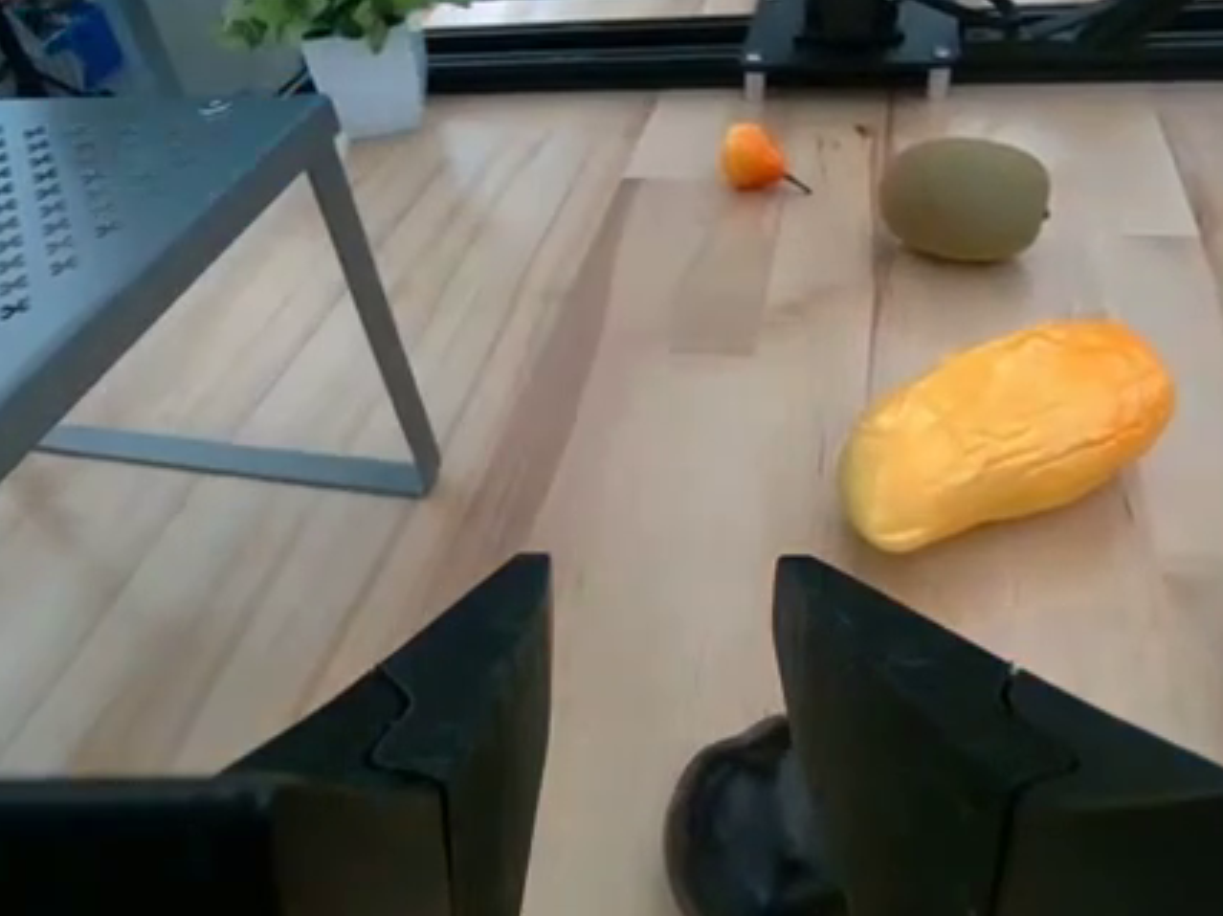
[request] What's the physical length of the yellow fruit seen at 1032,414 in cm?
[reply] Approx. 11.1 centimeters.
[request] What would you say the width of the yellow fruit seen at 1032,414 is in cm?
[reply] Approx. 5.5 centimeters.
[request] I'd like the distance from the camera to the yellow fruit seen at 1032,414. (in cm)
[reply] Approx. 28.6 centimeters.
